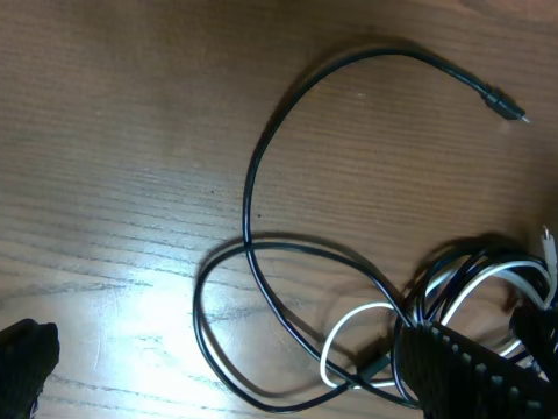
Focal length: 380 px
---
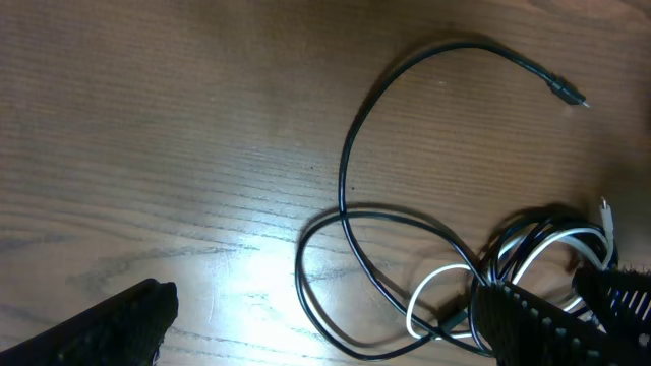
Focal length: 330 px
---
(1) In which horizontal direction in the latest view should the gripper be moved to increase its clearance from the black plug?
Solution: Left.
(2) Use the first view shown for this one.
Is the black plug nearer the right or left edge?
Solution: Right.
